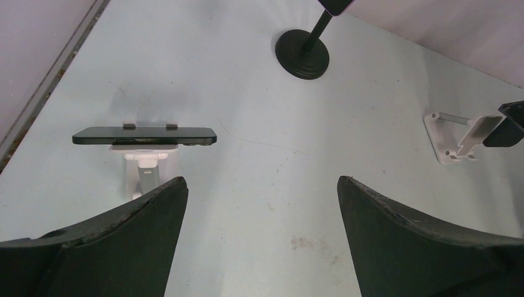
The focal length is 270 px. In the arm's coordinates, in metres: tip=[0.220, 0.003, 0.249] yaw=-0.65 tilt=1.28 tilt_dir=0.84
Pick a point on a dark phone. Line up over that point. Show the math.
Dark phone: at (97, 135)
Spot straight below the gripper: (212, 226)
Error right in the image ~ -0.134 m
Error up in the image ~ 0.077 m
Image right, in the arm's axes = (cos(yaw), sin(yaw)) = (cos(-0.65), sin(-0.65)) = (0.796, -0.605)
Image up, in the arm's axes = (-sin(yaw), cos(yaw)) = (0.605, 0.796)
Move = error right * image right + error up * image up = -0.134 * (0.796, -0.605) + 0.077 * (0.605, 0.796) = (-0.060, 0.142) m
Goal = tip + move = (0.220, 0.003) + (-0.060, 0.142) = (0.160, 0.145) m
Distance to move = sqrt((-0.060)**2 + 0.142**2) = 0.154 m
Lined up already (within 0.02 m)? 0.154 >= 0.02, so no
